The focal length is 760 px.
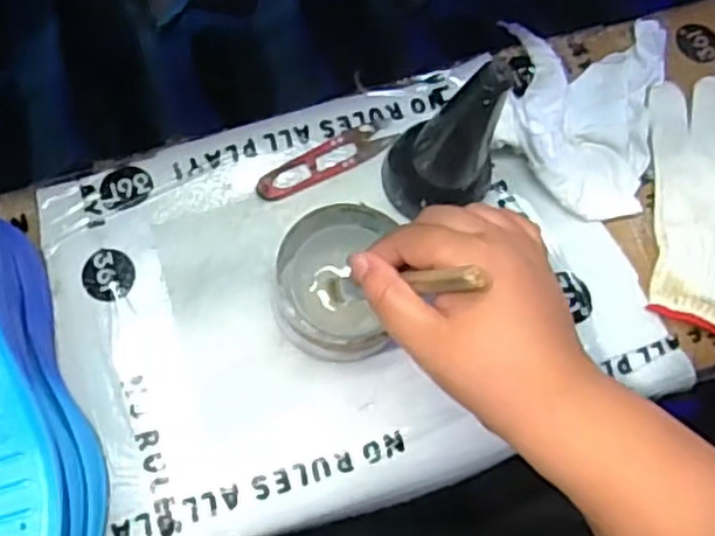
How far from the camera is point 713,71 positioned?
1.904ft

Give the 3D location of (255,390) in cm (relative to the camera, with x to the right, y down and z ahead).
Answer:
(-6.2, 7.2, 45.7)

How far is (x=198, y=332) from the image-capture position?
0.462 m

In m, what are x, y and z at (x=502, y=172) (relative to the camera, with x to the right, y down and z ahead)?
(0.097, -0.067, 0.519)

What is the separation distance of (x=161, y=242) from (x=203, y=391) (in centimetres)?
9.7

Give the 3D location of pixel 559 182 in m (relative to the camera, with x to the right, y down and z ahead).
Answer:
(0.131, -0.058, 0.508)

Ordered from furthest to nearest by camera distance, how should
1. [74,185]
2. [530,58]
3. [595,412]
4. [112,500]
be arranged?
[530,58] → [74,185] → [112,500] → [595,412]

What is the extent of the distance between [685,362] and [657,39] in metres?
0.232

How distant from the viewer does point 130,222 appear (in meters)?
0.474

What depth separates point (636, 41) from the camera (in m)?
0.559

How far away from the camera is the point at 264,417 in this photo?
1.488ft

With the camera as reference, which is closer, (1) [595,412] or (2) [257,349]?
(1) [595,412]

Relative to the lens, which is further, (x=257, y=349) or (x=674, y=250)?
(x=674, y=250)

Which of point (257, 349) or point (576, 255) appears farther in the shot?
point (576, 255)

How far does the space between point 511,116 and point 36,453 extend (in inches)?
13.61

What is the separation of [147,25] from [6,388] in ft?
1.020

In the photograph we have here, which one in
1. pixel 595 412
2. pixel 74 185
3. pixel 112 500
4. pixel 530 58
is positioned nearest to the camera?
pixel 595 412

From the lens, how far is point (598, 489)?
0.336m

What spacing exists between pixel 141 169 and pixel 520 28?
287 mm

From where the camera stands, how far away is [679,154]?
0.534 metres

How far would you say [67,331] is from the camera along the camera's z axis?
1.480ft

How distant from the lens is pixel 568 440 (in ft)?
1.112

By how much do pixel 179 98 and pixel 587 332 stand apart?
33.0cm
